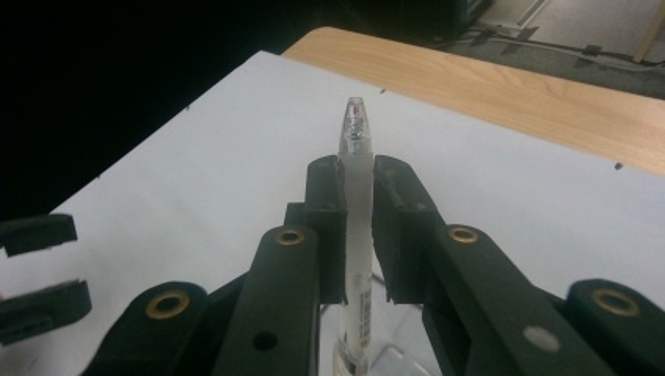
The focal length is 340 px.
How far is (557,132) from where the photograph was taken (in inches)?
11.36

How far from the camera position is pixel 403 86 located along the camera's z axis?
370 mm

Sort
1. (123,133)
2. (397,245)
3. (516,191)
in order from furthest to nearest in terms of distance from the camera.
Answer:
(123,133) > (516,191) > (397,245)

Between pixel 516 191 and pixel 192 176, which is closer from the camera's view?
pixel 516 191

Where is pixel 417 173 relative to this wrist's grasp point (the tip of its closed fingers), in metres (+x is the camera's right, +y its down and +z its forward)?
(0.060, -0.018, 0.160)

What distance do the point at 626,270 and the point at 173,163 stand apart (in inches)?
14.88

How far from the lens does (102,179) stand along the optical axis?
0.367 meters

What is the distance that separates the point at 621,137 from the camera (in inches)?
10.68

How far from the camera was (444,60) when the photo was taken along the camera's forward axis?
38.3 centimetres

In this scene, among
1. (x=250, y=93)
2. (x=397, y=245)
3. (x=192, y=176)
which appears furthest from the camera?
(x=250, y=93)

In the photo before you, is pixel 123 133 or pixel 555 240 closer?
pixel 555 240

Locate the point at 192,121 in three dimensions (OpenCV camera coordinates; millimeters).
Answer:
(-161, -77, 392)

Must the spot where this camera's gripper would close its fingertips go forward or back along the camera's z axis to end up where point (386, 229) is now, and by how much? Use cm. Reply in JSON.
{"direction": "back", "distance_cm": 2.6}

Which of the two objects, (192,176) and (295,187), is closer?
(295,187)

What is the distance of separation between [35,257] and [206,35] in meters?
0.481

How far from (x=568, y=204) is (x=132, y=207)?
14.39 inches

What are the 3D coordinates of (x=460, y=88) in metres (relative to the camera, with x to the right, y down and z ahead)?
(0.132, -0.102, 0.349)

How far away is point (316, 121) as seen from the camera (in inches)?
13.40

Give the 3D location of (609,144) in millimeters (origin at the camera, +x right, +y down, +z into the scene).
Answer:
(221, -34, 270)

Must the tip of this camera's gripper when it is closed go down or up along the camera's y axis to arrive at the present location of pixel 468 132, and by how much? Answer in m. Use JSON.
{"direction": "up", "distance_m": 0.053}

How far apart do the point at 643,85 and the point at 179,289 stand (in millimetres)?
1603

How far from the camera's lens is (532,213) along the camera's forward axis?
0.230 metres

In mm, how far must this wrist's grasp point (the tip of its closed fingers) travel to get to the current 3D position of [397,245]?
35

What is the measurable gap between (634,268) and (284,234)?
0.731 ft

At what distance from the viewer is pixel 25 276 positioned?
30.4 centimetres

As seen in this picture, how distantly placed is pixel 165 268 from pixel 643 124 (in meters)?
0.403

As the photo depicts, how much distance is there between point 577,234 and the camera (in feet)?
0.702
